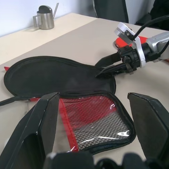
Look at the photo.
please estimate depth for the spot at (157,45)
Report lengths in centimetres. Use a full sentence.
From the viewpoint of this photo, the spot at (157,45) is 31.3 cm away.
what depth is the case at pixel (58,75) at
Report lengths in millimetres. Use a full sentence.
From where the picture was taken, the case at pixel (58,75) is about 354 mm away.
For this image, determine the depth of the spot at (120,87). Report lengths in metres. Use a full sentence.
The distance from the camera to the spot at (120,87) is 0.335 m.
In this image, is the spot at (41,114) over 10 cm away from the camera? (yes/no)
no
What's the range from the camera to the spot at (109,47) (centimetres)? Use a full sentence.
The camera is separated from the spot at (109,47) by 49.7 cm.
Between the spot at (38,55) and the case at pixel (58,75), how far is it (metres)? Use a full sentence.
distance from the case at pixel (58,75) to the spot at (38,55) is roughly 0.141 m
